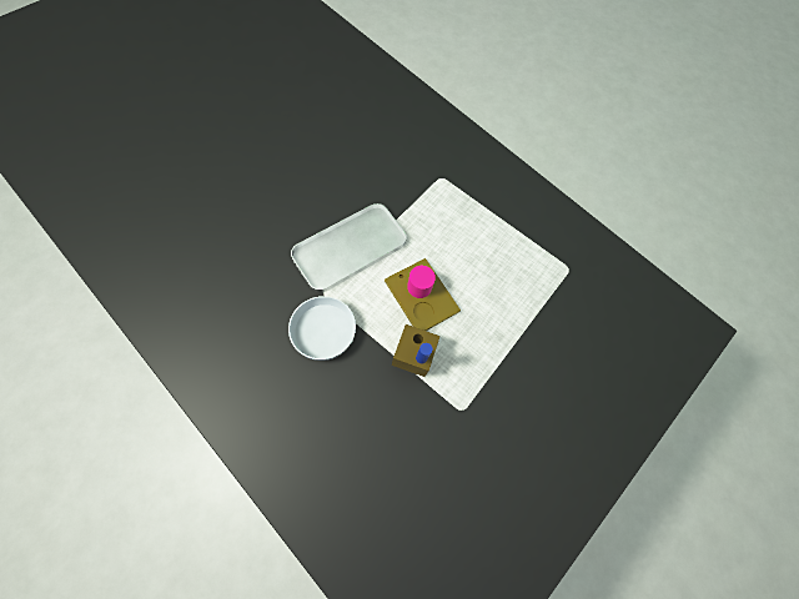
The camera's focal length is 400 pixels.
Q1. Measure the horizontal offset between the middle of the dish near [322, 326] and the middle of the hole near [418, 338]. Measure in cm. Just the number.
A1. 17.4

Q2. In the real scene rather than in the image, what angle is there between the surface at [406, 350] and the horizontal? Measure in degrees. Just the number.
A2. 0

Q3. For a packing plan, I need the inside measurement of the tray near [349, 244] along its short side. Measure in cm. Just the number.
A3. 11.1

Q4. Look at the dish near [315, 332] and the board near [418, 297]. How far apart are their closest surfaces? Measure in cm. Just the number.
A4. 9.2

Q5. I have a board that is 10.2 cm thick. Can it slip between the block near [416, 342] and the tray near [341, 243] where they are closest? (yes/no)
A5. yes

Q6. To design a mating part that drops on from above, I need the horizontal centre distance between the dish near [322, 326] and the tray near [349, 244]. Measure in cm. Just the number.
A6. 18.5

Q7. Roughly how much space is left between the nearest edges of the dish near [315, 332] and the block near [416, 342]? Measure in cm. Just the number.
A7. 8.1

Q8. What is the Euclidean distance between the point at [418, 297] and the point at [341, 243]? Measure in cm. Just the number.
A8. 19.8

